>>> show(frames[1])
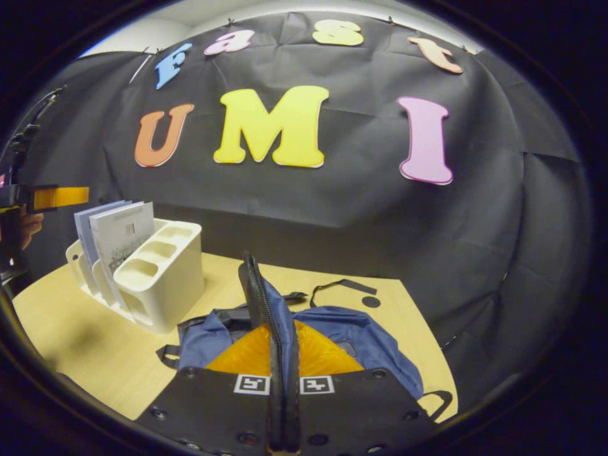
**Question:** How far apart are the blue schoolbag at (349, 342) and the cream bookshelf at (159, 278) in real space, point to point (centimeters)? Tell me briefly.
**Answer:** I'd say 36.7 centimeters.

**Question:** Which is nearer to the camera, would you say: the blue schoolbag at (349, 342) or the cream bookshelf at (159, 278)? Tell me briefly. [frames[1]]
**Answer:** Pretty sure it's the cream bookshelf.

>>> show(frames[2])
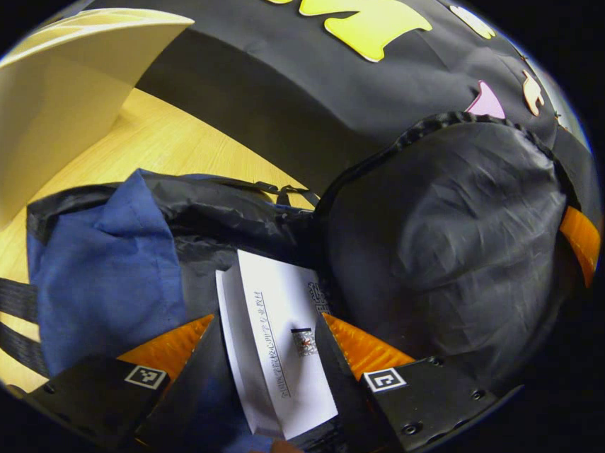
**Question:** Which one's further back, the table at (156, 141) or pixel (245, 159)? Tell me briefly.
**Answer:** That would be pixel (245, 159).

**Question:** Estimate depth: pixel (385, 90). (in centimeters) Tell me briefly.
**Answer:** I'd say 37.3 centimeters.

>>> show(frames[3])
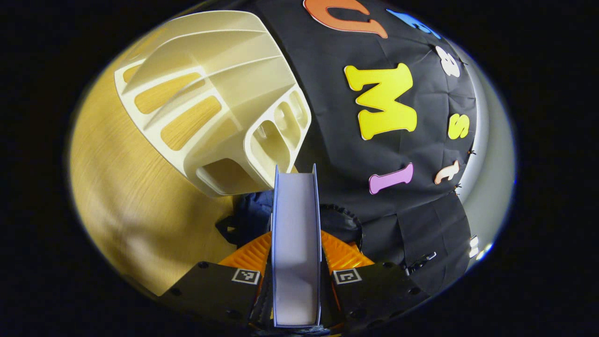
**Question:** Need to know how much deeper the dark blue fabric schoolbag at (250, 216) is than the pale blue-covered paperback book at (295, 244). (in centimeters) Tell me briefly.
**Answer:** By about 17.2 centimeters.

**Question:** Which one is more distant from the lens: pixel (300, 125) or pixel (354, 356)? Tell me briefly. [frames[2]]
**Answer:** pixel (300, 125)

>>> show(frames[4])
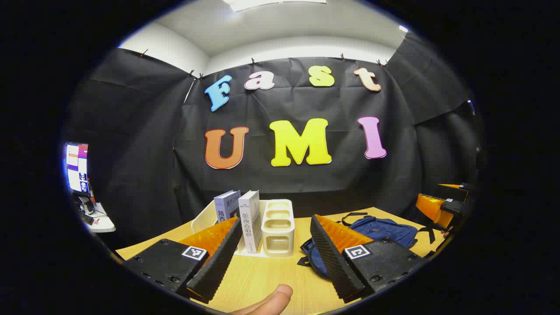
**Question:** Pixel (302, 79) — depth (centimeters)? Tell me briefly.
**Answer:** Close to 79.5 centimeters.

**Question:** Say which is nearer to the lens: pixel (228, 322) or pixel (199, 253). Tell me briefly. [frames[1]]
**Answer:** Pixel (228, 322) is closer to the camera.

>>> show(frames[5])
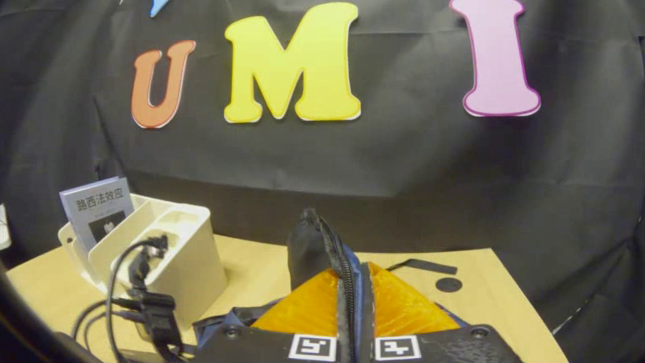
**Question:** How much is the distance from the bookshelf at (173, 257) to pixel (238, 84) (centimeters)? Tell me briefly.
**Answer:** About 50.7 centimeters, straight-line.

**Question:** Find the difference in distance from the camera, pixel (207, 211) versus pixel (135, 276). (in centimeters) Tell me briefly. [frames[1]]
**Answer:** Depth difference is 37.8 centimeters.

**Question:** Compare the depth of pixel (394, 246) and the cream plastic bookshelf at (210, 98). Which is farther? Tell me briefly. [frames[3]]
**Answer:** Pixel (394, 246) is further away.

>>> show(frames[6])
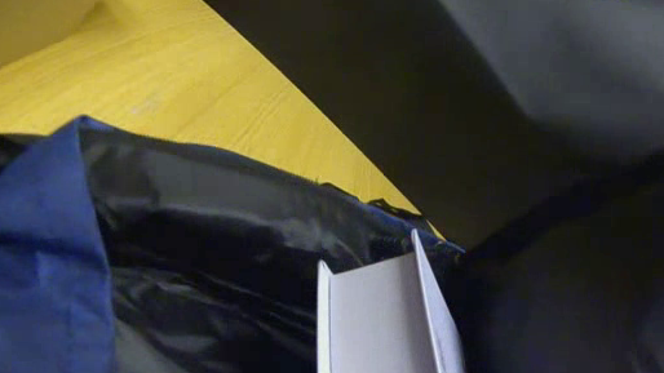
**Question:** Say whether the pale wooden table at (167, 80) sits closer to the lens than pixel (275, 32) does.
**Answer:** yep

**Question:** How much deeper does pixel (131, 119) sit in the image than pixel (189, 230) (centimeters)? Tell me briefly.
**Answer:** Approximately 7.9 centimeters.

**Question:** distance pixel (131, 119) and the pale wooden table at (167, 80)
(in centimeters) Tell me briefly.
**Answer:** I'd say 5.9 centimeters.

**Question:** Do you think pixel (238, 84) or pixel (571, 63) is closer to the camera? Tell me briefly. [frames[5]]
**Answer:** Pixel (571, 63) is nearer the lens.

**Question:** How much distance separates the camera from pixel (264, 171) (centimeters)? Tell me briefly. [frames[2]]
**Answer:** Roughly 42.2 centimeters.

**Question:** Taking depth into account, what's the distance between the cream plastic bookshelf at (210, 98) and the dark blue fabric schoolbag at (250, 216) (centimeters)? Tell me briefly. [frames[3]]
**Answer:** About 28.8 centimeters.

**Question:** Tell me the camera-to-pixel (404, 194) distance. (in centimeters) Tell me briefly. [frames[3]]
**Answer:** It's roughly 72.6 centimeters from the lens.

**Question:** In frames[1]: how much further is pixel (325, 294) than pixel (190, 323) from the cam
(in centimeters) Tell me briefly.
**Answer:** It's 23.3 centimeters farther away.

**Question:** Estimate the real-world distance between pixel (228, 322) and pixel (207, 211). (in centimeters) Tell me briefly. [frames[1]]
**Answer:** The distance is about 47.3 centimeters.

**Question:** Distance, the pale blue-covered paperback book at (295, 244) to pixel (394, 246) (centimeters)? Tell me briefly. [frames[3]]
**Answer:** Straight line: 103.5 centimeters.

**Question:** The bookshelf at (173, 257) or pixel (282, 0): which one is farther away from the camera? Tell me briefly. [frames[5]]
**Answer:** Pixel (282, 0), I'd say.

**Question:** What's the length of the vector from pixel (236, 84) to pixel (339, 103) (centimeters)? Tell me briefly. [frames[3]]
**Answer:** I'd say 36.7 centimeters.

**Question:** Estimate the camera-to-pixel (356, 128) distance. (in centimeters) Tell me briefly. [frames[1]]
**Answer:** 54.9 centimeters from the camera.

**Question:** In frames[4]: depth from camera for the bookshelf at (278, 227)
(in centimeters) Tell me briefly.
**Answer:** About 38.9 centimeters.

